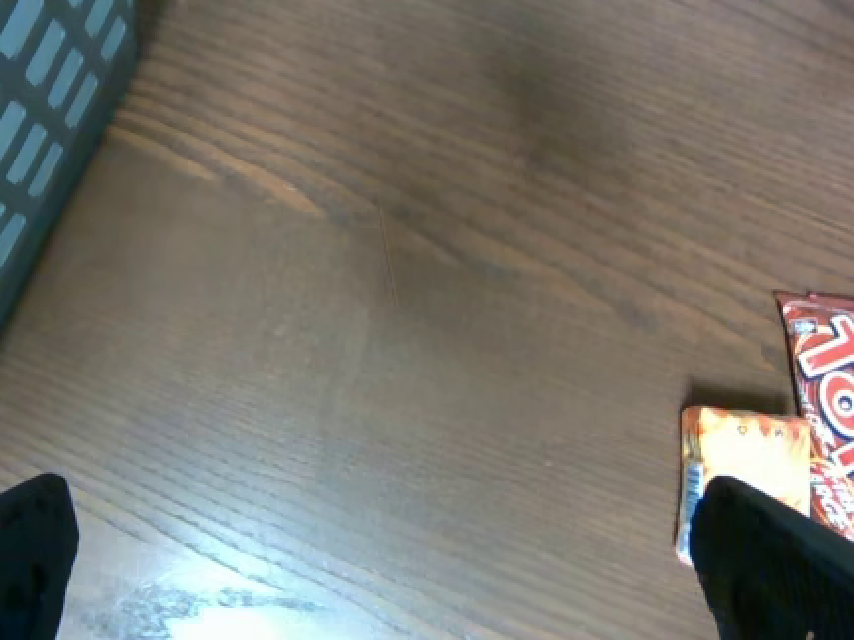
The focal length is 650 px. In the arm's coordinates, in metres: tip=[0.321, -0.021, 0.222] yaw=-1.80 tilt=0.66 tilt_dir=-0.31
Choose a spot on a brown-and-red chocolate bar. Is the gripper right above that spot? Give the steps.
Brown-and-red chocolate bar: pixel (829, 323)
Going straight down, the gripper lands at: (352, 444)
Offset right in the image ≈ 0.252 m
Offset up in the image ≈ 0.063 m
Image right, in the arm's axes = (cos(yaw), sin(yaw)) = (cos(-1.80), sin(-1.80)) = (-0.227, -0.974)
Image up, in the arm's axes = (-sin(yaw), cos(yaw)) = (0.974, -0.227)
Move = offset right × image right + offset up × image up = 0.252 × (-0.227, -0.974) + 0.063 × (0.974, -0.227) = (0.004, -0.260) m
New position = tip + move = (0.321, -0.021) + (0.004, -0.260) = (0.325, -0.281) m
Distance to move = √(0.004² + (-0.260)²) = 0.260 m
Lined up (within 0.02 m)? 0.260 ≥ 0.02, so no
